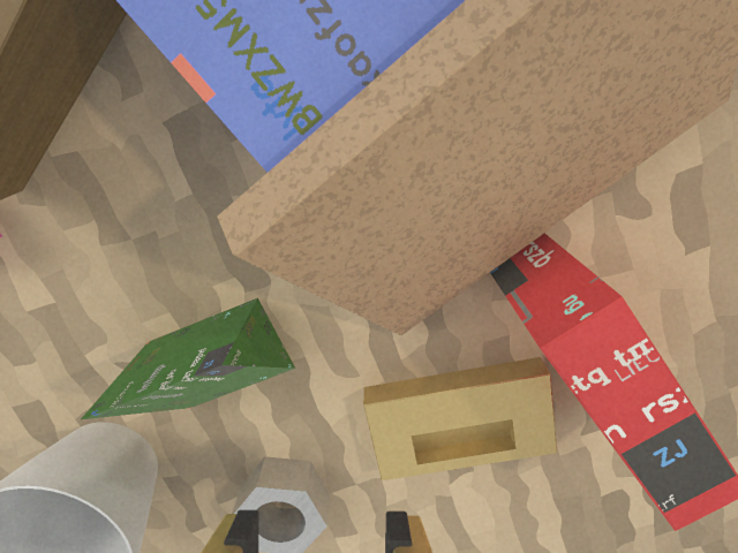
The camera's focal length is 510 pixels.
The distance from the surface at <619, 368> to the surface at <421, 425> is 0.097m.
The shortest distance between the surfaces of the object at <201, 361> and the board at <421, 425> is 0.032m.
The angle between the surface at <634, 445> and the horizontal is 0°.
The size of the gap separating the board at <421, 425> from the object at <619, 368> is 0.004m.
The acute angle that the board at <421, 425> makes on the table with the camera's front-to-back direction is 79°.
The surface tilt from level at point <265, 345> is 90°.
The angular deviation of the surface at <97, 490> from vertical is 10°.
